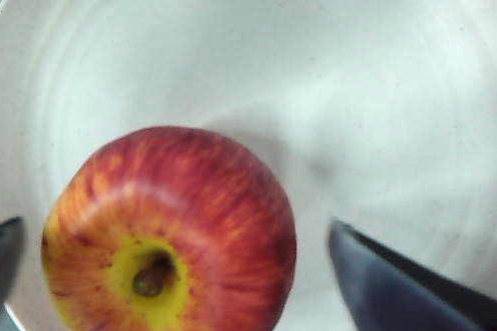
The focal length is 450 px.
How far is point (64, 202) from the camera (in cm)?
11.8
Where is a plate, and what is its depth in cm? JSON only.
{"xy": [320, 34], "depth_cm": 16.4}
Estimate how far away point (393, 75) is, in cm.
15.5
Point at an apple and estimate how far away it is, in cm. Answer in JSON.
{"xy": [170, 232], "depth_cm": 10.8}
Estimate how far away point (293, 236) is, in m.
0.117
